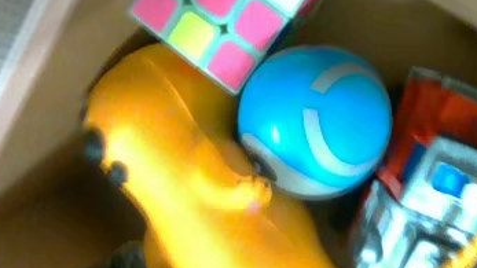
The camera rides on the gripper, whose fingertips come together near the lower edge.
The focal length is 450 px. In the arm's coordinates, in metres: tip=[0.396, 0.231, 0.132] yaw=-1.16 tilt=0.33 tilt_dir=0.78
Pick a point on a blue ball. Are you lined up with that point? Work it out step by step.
Blue ball: at (314, 105)
Going straight down, the gripper lands at: (328, 178)
Error right in the picture ≈ -0.005 m
Error up in the picture ≈ 0.025 m
Picture right, in the arm's axes = (cos(yaw), sin(yaw)) = (cos(-1.16), sin(-1.16)) = (0.399, -0.917)
Picture up, in the arm's axes = (-sin(yaw), cos(yaw)) = (0.917, 0.399)
Move = error right × picture right + error up × picture up = -0.005 × (0.399, -0.917) + 0.025 × (0.917, 0.399) = (0.021, 0.015) m
New position = tip + move = (0.396, 0.231) + (0.021, 0.015) = (0.417, 0.246) m
Length of the move = √(0.021² + 0.015²) = 0.026 m
Lined up (within 0.02 m)? 0.026 ≥ 0.02, so no
